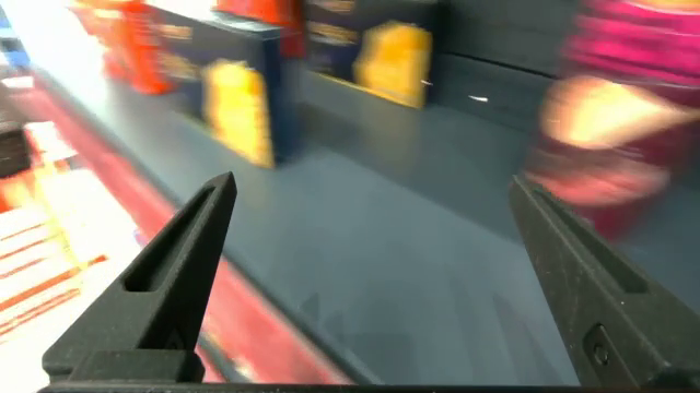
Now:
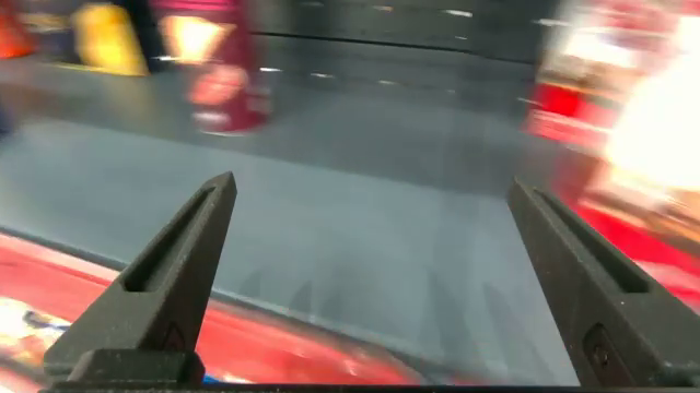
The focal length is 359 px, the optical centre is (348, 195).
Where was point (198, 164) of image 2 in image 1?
hidden
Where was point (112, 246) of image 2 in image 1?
out of view
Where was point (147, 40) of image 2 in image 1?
[436, 70]
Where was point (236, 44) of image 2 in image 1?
[684, 138]
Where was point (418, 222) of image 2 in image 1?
out of view
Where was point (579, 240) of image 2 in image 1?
on the gripper
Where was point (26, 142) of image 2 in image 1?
[316, 193]
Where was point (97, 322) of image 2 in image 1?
on the gripper
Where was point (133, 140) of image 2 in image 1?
[450, 228]
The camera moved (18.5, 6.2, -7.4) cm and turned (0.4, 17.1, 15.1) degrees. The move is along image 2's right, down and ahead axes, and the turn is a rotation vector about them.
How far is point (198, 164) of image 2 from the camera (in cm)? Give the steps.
In image 1: hidden, so can't triangulate
Estimated depth ≈ 28.2 cm
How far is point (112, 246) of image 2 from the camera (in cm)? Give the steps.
In image 1: out of view, so can't triangulate
Estimated depth ≈ 22.6 cm
